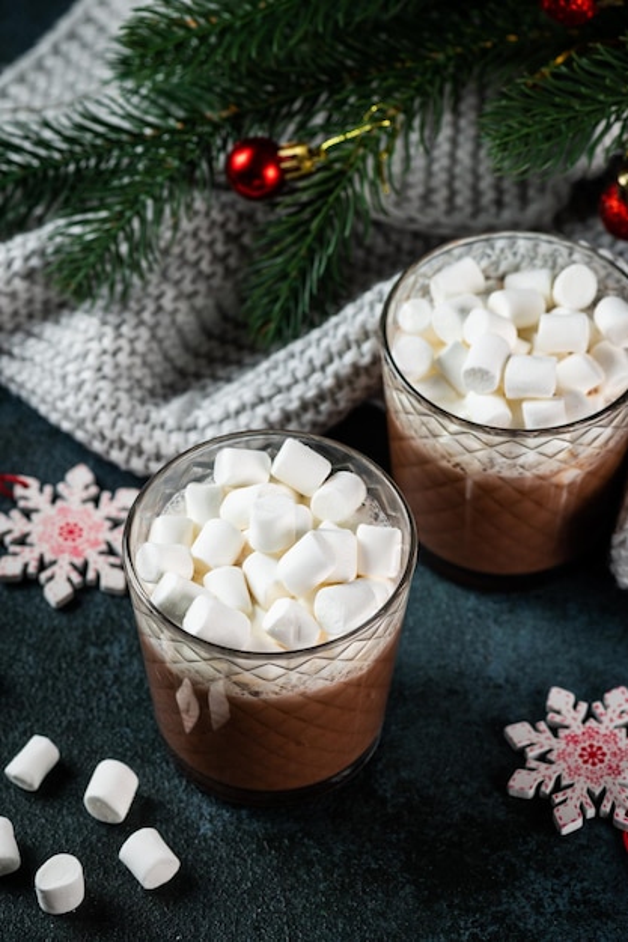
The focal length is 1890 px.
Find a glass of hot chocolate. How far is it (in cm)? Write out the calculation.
Position in the image: (268, 608)
Opposite edges: (268, 804), (271, 431)
Apparent size = √((271 - 268)² + (804 - 431)²) = 373 px
Physical size ≈ 10.4 cm
Distance = focal length × physical size / apparent size = 1890 × 10.4 / 373 = 52.7 cm
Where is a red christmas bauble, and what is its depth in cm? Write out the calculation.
Position in the image: (255, 167)
Opposite edges: (252, 137), (258, 199)
Apparent size = √((258 - 252)² + (199 - 137)²) = 62 px
Physical size ≈ 2.0 cm
Distance = focal length × physical size / apparent size = 1890 × 2.0 / 62 = 61.0 cm
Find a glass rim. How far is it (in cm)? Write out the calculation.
Position in the image: (240, 438)
Opposite edges: (122, 550), (417, 540)
Apparent size = √((417 - 122)² + (550 - 540)²) = 295 px
Physical size ≈ 8.1 cm
Distance = focal length × physical size / apparent size = 1890 × 8.1 / 295 = 51.9 cm
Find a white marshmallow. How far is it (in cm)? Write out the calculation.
Position in the image: (217, 622)
Opposite edges: (187, 610), (249, 637)
Apparent size = √((249 - 187)² + (637 - 610)²) = 68 px
Physical size ≈ 1.8 cm
Distance = focal length × physical size / apparent size = 1890 × 1.8 / 68 = 50.0 cm
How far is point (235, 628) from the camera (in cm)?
50.5
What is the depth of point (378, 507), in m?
0.551
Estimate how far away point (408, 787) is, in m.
0.566
